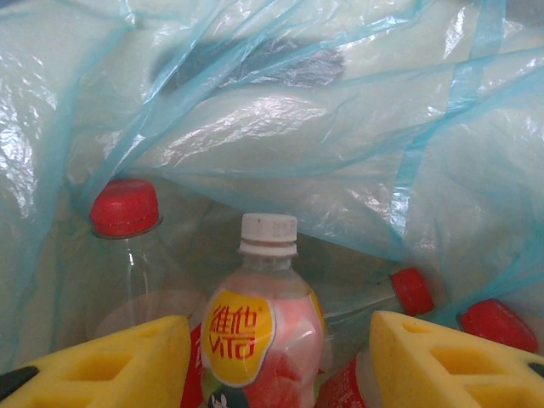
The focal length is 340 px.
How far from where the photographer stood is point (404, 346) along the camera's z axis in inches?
2.79

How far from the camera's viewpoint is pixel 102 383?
59 millimetres

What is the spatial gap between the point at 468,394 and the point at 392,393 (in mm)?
28

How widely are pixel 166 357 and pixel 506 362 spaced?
0.228ft

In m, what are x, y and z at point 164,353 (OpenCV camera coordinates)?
(-0.024, 0.033, 0.075)

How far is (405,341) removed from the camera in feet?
0.235

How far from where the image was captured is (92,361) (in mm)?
70

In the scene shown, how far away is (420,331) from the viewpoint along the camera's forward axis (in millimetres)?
77

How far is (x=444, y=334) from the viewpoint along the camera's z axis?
0.074 meters

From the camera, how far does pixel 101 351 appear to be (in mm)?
71

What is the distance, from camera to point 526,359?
63mm

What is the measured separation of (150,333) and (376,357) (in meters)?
0.058

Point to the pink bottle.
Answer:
[272,374]

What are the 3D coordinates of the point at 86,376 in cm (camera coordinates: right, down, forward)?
(-3.9, 3.5, 6.9)
